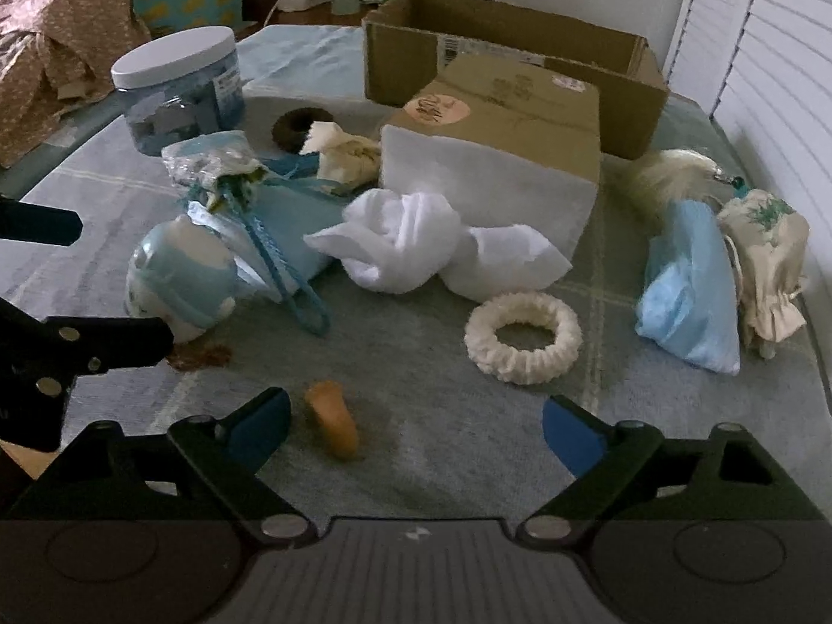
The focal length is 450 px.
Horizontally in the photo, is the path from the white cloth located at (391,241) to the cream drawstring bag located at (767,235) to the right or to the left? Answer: right
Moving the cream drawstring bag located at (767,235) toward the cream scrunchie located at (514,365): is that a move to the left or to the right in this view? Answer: left
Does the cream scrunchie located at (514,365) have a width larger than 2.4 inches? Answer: nope
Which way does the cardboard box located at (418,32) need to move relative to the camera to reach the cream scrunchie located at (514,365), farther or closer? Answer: closer
